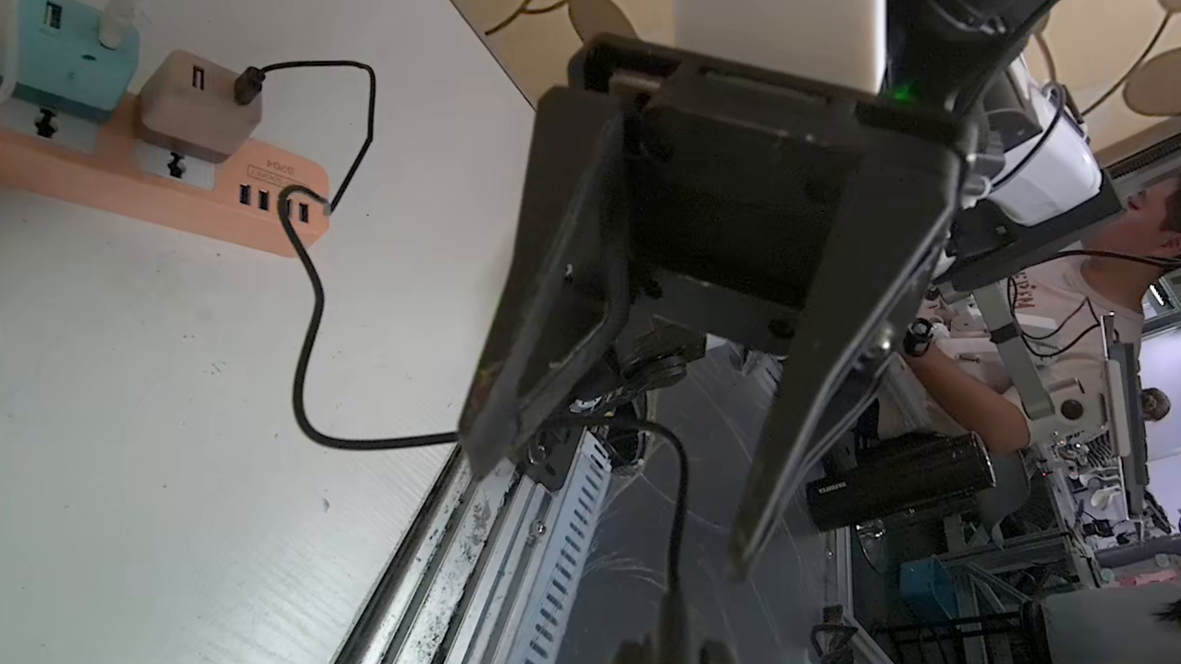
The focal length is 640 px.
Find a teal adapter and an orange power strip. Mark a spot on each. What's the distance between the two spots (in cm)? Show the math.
Teal adapter: pixel (74, 77), depth ≈ 27.9 cm
Orange power strip: pixel (94, 173), depth ≈ 30.1 cm
Offset in the image plane ≈ 3.6 cm
Depth offset = 30.1 - 27.9 = 2.2 cm
Distance = √(offset in the image plane² + depth offset²) = √(3.6² + 2.2²) = 4.2 cm
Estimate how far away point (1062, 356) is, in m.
0.79
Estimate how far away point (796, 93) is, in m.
0.16
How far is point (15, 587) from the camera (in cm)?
25.1
